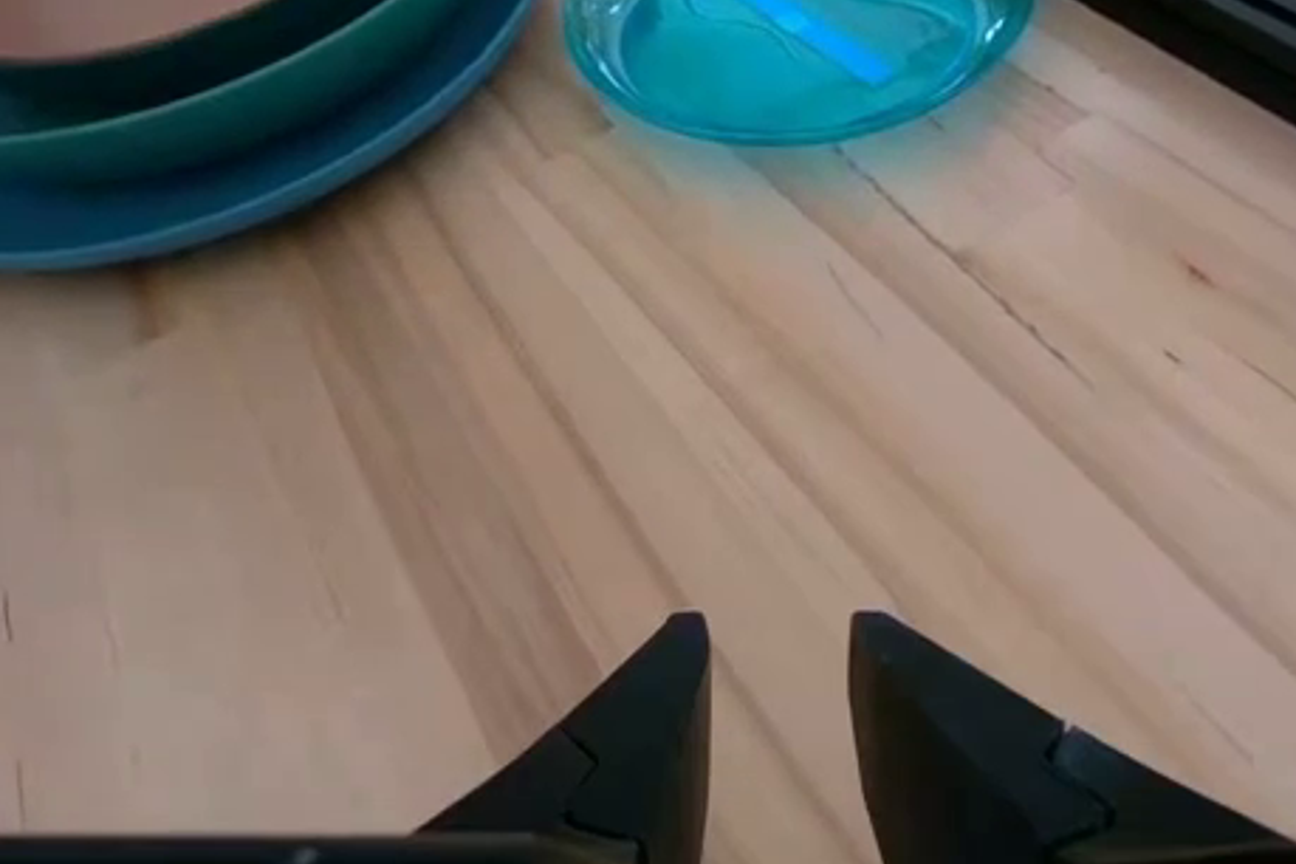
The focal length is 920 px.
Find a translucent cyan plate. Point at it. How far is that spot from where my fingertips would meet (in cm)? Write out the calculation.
Where the fingertips would meet: at (794, 645), depth ≈ 10.9 cm
Translucent cyan plate: at (746, 57), depth ≈ 30.8 cm
Ahead = object depth - fingertip depth = 30.8 - 10.9 = 19.9 cm
Right of the fingertips ≈ 0.4 cm
Down from the fingertips ≈ -16.5 cm
Straight-line distance = √(ahead² + right² + down²) = √(19.9² + 0.4² + (-16.5)²) = 25.9 cm
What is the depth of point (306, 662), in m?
0.208
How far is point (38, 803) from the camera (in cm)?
19.7
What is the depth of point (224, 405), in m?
0.253
